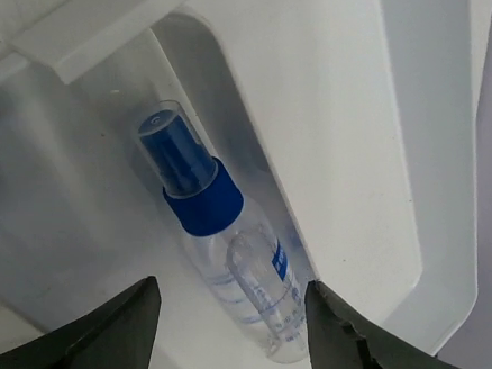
Input: Against the blue cap at (206, 203) as a reference, what is the depth of the white tray at (395, 133) relative to the camera? Answer farther or closer.
Output: Farther
Input: In this photo, is the gripper on the left or the right side of the white tray at (395, 133)?
Output: Left
Input: Ignoring horizontal offset, is the white tray at (395, 133) down or up from the blue cap at (206, 203) in the frame?
Output: Up
Input: Locate the white tray at (395, 133) first; is the blue cap at (206, 203) on its left or right side in the image?
Output: Left
